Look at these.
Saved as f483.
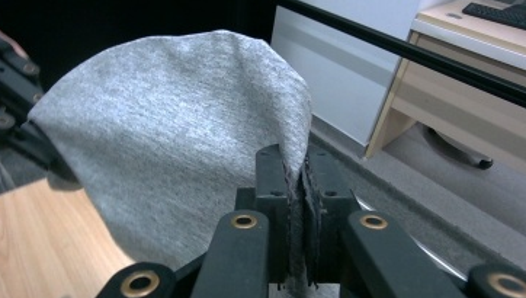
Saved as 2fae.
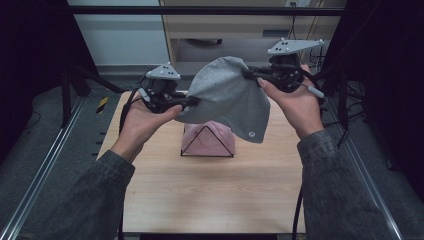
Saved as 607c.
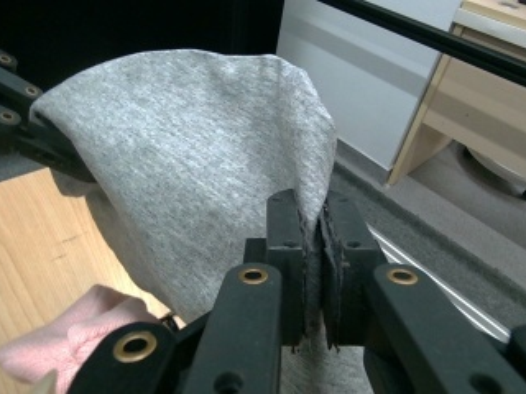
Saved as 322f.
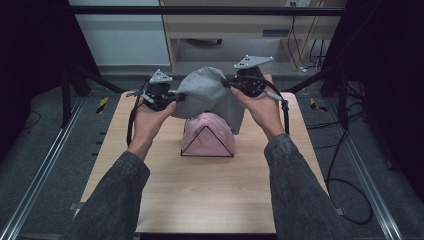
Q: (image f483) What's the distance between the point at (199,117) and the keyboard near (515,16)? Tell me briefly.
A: Roughly 61.9 in in a straight line.
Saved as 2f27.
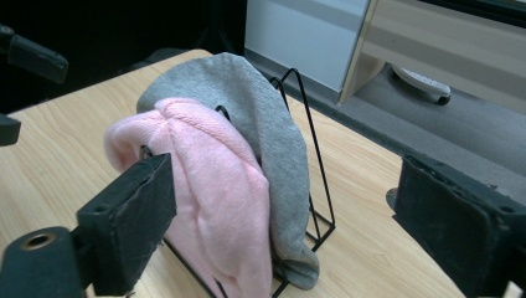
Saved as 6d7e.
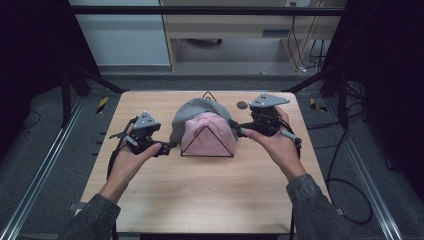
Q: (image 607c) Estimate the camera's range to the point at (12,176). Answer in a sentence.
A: Its depth is about 53.6 in.
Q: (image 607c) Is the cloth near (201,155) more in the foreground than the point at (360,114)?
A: Yes
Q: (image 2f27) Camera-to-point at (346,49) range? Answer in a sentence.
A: The depth is 53.4 in.
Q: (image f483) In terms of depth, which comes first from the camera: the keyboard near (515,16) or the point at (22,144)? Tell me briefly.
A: the point at (22,144)
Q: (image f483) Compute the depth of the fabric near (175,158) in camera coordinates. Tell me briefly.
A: About 5.2 in.
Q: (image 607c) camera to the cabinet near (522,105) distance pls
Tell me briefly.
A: Maybe 41.0 in.
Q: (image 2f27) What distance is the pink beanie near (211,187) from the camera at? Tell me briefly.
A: Close to 6.6 in.
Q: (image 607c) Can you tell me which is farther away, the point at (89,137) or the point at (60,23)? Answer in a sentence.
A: The point at (60,23) is further.
